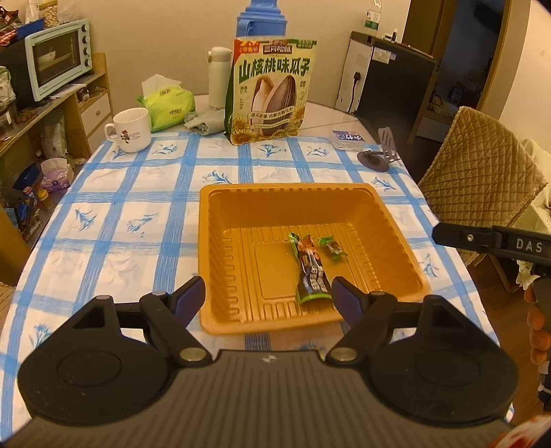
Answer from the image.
<question>Give an estimate of the distance between the spot at <352, 168> and the spot at <459, 81>.
[A] 856.8 cm [B] 426.2 cm [C] 1722.7 cm [D] 212.0 cm</question>
<answer>B</answer>
<question>Between the spot at <362, 306> and the spot at <352, 168>, which is further from where the shot was taken?
[A] the spot at <352, 168> [B] the spot at <362, 306></question>
<answer>A</answer>
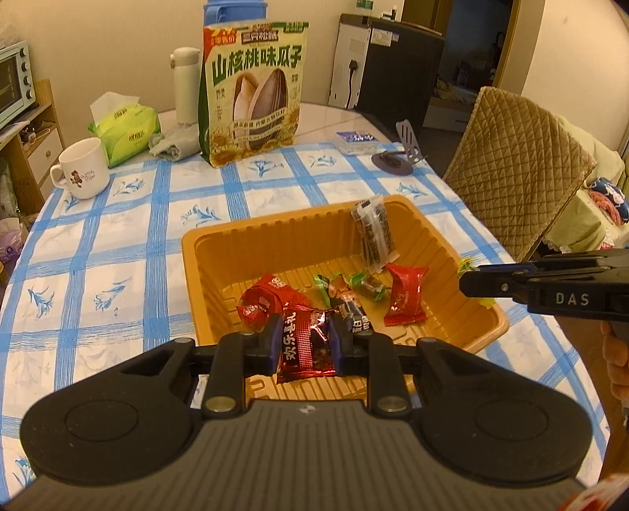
<question>Give an estimate of the distance between the spot at <384, 348> and the spot at <109, 67>.
[A] 33.6 cm [B] 130.7 cm [C] 66.3 cm</question>
<answer>B</answer>
<question>Between the spot at <219, 249> and the spot at <109, 67>, which is further from where the shot was taken?
[A] the spot at <109, 67> [B] the spot at <219, 249></question>
<answer>A</answer>
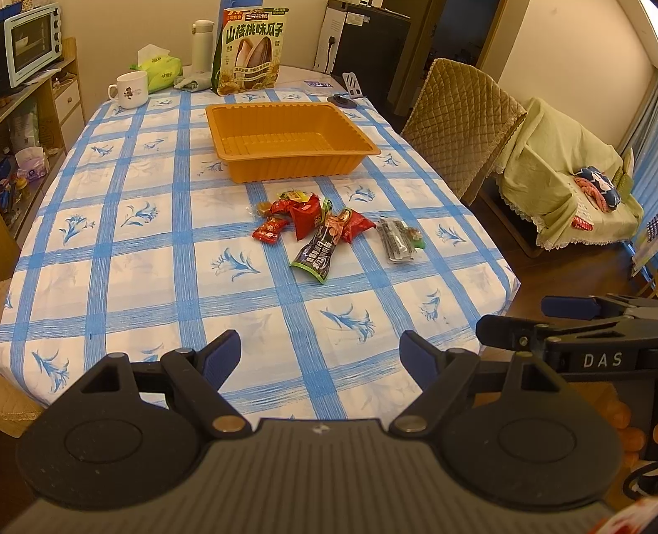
<question>Give an estimate of the distance between the spot at <456, 43> and the spot at <93, 270>.
[A] 290.9 cm [B] 483.3 cm</question>
<answer>B</answer>
<question>Between the spot at <456, 43> and the spot at <359, 353>, which is further from where the shot was taken?
[A] the spot at <456, 43> [B] the spot at <359, 353></question>
<answer>A</answer>
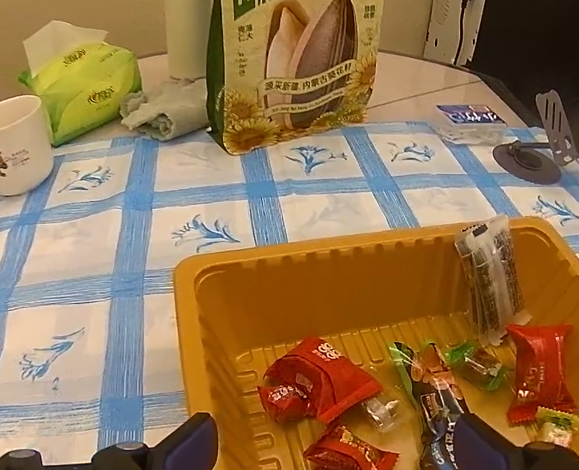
<question>Give an estimate of the distance between the spot at <78, 193> and the spot at <59, 371>.
[A] 21.9 cm [B] 46.0 cm</question>
<answer>A</answer>
<question>Between the spot at <78, 193> and the spot at <277, 313>, which is further from where the shot was taken?
[A] the spot at <277, 313> [B] the spot at <78, 193></question>
<answer>B</answer>
